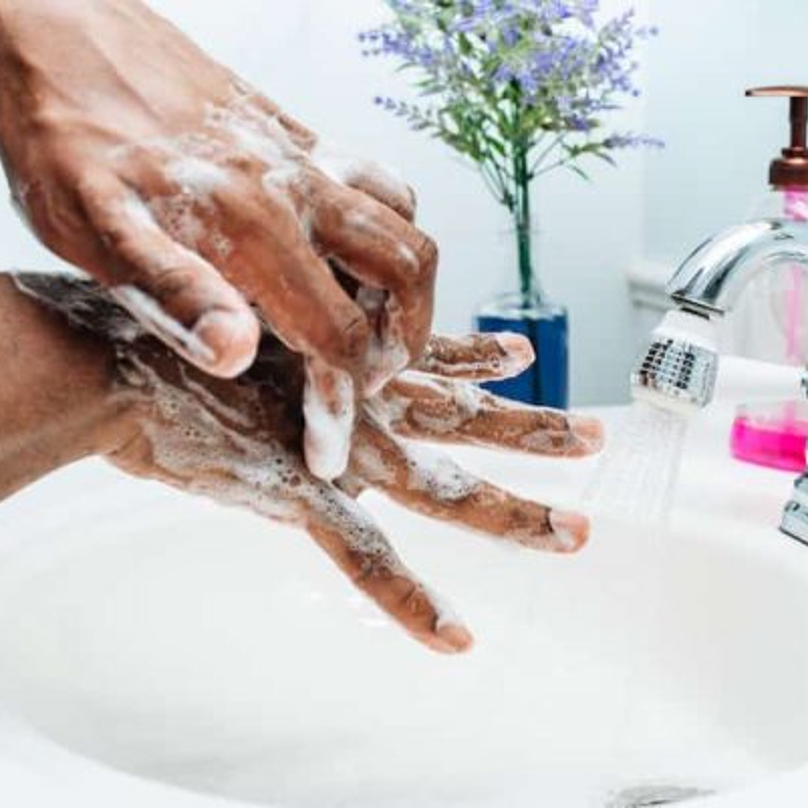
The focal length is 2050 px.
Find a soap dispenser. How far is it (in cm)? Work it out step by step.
Pixel: (790, 297)
Edges: (778, 466), (806, 87)
Size in pixels = √((806 − 778)² + (466 − 87)²) = 380 px
Real size ≈ 19.5 cm
Depth = focal length × real size / size in pixels = 2050 × 19.5 / 380 = 105.2 cm
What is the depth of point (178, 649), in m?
0.990
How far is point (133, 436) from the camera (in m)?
0.791
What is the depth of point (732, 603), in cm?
95.2
